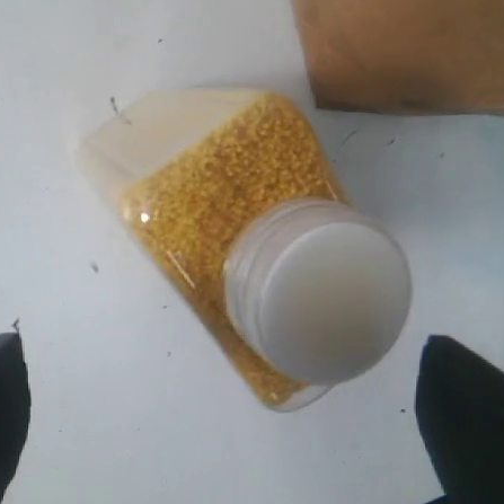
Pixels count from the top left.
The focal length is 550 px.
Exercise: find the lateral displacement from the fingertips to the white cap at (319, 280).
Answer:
Close to 2.0 cm right.
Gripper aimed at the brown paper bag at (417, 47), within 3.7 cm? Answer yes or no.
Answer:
no
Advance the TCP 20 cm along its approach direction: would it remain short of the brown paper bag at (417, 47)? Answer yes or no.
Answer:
no
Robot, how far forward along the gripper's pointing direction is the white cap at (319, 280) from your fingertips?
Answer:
0.8 cm forward.
